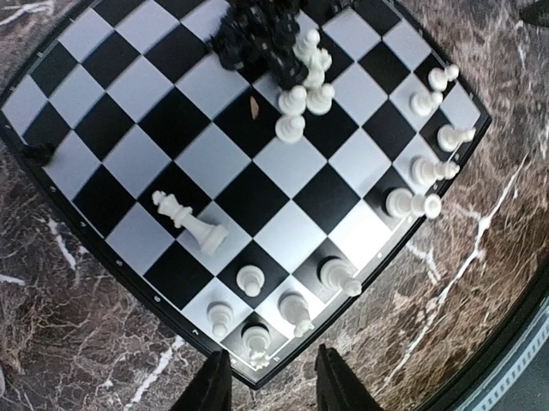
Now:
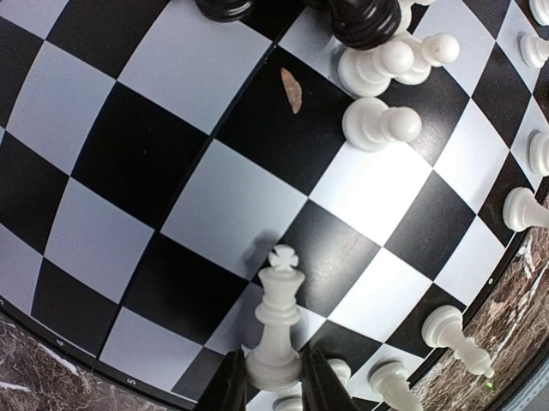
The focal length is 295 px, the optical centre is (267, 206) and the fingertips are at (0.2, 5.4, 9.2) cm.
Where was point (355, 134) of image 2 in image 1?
[280, 132]
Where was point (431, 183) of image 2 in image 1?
[326, 170]
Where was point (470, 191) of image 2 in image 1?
[356, 182]
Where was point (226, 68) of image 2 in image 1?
[225, 91]
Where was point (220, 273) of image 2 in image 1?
[198, 191]
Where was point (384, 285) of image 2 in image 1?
[291, 226]
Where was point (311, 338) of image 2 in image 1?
[241, 251]
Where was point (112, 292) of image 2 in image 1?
[134, 191]
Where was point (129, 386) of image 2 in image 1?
[115, 267]
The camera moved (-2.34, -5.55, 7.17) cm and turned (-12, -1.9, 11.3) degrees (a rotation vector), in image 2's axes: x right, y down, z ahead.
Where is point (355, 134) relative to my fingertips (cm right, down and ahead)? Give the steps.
Same point in image 1: (280, 132)
Lens distortion: small
Without the rotation = (280, 132) rotated by (12, 1.9, -11.3) degrees = (269, 60)
Shift in x = 269 - 355 = -86 px
Pixels from centre = 269 - 267 = 2 px
Depth = (focal length * move right - pixels from centre * move ahead) / shift = (295 * (-2.34) - 2 * 7.17) / (-86) = (-690.3 - 14.34) / (-86) = -704.64 / (-86) = 8.2 cm
Right of the camera ≈ 2.6 cm
Down from the camera ≈ -2.1 cm
From the fingertips = (right, down, depth) - fingertips = (2.6, -2.1, 8.2) - (0.2, 5.4, 9.2) = (2.4, -7.5, -1.0) cm
Would closing now pinch that exact spot? no
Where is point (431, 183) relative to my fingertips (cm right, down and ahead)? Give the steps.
Same point in image 1: (326, 170)
Lens distortion: too large to triangulate
Depth ≈ 8.9 cm
Right of the camera ≈ 5.6 cm
Down from the camera ≈ -0.8 cm
From the fingertips = (right, down, depth) - fingertips = (5.6, -0.8, 8.9) - (0.2, 5.4, 9.2) = (5.4, -6.2, -0.3) cm
Would closing now pinch that exact spot? no
